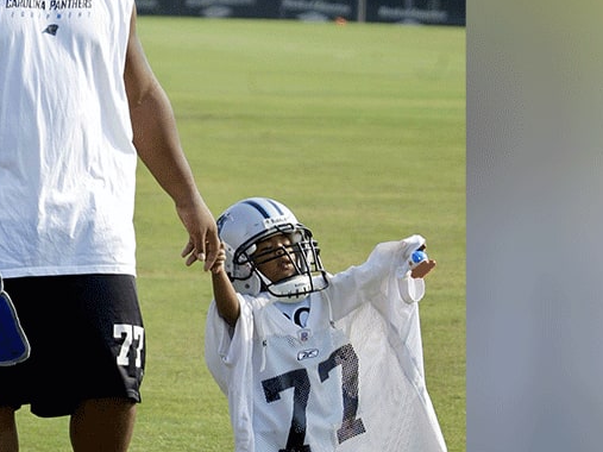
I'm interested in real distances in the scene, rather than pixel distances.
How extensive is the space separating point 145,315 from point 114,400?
23.1 feet

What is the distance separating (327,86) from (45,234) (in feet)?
112

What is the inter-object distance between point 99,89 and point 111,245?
1.07 feet

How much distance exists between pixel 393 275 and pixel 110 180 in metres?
0.70

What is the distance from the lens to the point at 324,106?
118 ft

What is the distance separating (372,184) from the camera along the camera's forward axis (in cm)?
2372

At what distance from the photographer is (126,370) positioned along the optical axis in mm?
7384

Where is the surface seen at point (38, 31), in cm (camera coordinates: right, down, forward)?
(-53, -40, 721)

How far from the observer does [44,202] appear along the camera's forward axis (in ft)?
23.5

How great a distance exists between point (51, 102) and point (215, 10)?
59.8m

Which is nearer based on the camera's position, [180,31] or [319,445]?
[319,445]

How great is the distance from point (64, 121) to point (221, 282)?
54 centimetres

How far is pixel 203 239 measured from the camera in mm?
7416

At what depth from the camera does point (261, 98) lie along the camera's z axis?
37776 mm

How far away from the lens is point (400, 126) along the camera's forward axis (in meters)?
32.1

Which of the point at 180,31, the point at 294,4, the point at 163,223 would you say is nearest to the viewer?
the point at 163,223

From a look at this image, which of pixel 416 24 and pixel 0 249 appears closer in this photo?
pixel 0 249

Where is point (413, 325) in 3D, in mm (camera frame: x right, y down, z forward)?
(244, 217, 7781)

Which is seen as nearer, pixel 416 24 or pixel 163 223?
pixel 163 223

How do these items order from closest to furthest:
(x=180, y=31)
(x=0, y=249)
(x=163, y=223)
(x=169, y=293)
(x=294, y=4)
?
(x=0, y=249), (x=169, y=293), (x=163, y=223), (x=180, y=31), (x=294, y=4)

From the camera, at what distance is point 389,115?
33855 millimetres

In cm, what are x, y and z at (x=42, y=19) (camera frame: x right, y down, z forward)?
(-53, -42, 721)

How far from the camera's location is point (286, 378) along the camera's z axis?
767 cm
